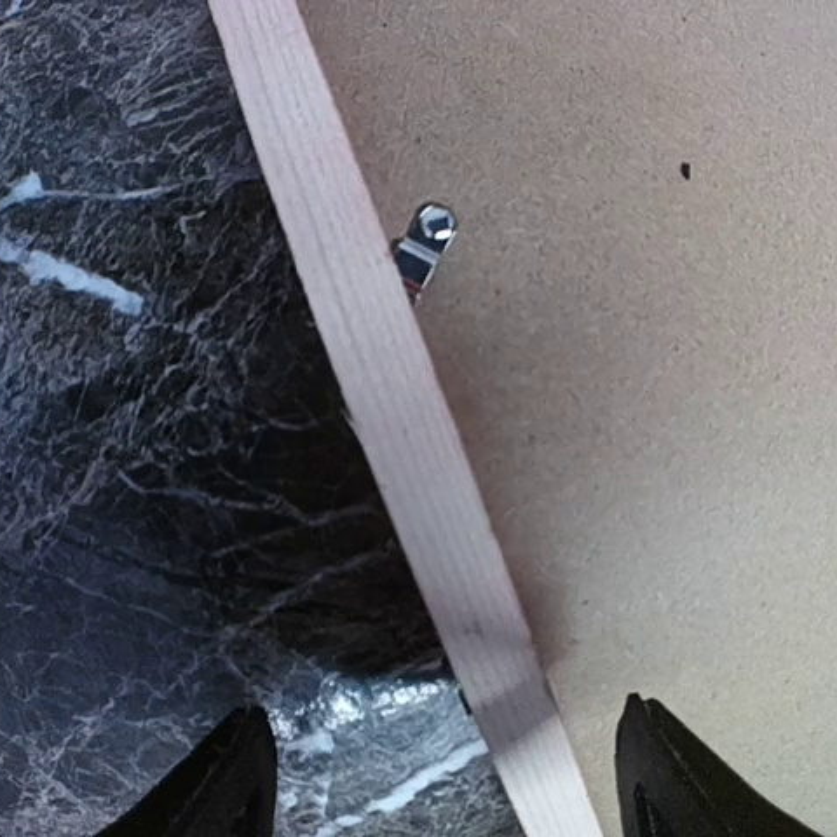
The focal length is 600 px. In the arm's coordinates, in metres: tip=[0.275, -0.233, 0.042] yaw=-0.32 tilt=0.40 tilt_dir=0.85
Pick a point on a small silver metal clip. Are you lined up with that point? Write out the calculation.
Small silver metal clip: pixel (419, 251)
Spot straight below the gripper: (423, 664)
Error right in the picture ≈ 0.000 m
Error up in the picture ≈ 0.084 m
Picture right, in the arm's axes = (cos(yaw), sin(yaw)) = (cos(-0.32), sin(-0.32)) = (0.949, -0.315)
Picture up, in the arm's axes = (-sin(yaw), cos(yaw)) = (0.315, 0.949)
Move = error right × picture right + error up × picture up = 0.000 × (0.949, -0.315) + 0.084 × (0.315, 0.949) = (0.026, 0.080) m
Target = tip + move = (0.275, -0.233) + (0.026, 0.080) = (0.301, -0.153) m
Length of the move = √(0.026² + 0.080²) = 0.084 m
Lined up (within 0.02 m)? 0.084 ≥ 0.02, so no
